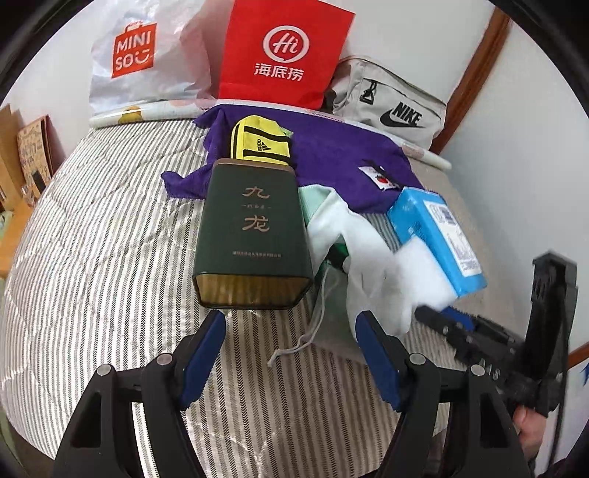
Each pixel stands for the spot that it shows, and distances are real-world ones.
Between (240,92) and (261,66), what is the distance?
72 mm

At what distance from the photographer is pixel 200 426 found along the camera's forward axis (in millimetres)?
123

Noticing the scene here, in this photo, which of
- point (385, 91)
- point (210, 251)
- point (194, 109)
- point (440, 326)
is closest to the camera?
point (210, 251)

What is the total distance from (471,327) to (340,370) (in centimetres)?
14.4

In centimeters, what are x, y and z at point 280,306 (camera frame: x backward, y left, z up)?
(-18.5, 0.9, -4.3)

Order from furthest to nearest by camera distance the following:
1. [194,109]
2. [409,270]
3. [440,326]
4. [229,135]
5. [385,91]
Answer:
[385,91] > [194,109] > [229,135] > [409,270] > [440,326]

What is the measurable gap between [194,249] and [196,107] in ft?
0.902

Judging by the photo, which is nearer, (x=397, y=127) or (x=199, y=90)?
(x=199, y=90)

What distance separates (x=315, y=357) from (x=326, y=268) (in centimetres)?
8.4

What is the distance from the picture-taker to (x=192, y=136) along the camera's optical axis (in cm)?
29.8

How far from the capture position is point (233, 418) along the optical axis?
0.133 metres

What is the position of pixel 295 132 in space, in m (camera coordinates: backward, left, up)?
(-0.354, -0.008, 0.215)

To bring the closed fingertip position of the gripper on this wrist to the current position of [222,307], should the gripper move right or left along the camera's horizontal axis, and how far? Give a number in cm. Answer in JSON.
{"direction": "left", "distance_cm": 5.6}

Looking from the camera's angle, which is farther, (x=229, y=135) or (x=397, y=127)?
(x=397, y=127)

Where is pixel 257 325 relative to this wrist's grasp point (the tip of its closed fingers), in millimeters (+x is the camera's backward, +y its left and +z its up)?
(-49, 27, -23)

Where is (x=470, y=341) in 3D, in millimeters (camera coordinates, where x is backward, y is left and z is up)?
(-119, -133, -64)

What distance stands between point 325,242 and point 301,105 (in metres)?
0.383

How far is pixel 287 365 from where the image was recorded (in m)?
0.168

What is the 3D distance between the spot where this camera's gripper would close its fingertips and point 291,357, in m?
0.064

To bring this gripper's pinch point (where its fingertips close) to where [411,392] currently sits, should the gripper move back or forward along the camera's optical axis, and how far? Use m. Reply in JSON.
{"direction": "back", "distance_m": 0.073}

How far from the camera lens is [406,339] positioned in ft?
0.675

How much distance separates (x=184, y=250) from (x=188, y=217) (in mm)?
42

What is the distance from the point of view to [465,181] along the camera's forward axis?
562 millimetres

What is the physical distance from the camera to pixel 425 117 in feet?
1.371

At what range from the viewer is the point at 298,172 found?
0.294m

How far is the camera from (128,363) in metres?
0.130

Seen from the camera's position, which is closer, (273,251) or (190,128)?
(273,251)
